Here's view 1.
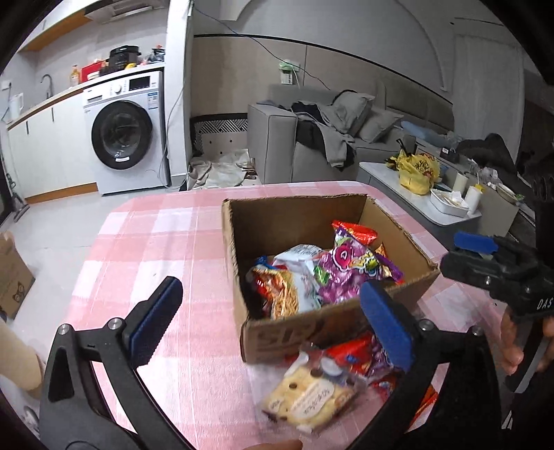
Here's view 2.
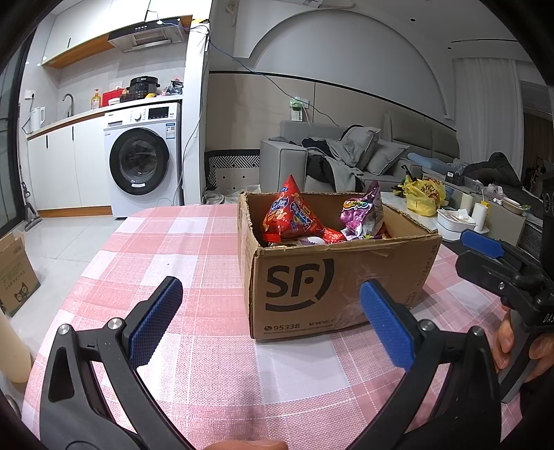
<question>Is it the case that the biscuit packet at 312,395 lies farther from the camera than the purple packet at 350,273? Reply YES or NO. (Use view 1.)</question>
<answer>NO</answer>
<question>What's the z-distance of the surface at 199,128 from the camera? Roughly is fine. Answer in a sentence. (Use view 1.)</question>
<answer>The surface at 199,128 has a depth from the camera of 2.0 m.</answer>
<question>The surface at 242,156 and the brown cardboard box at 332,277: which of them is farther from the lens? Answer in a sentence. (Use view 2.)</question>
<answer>Between the surface at 242,156 and the brown cardboard box at 332,277, the more distant from the lens is the surface at 242,156.</answer>
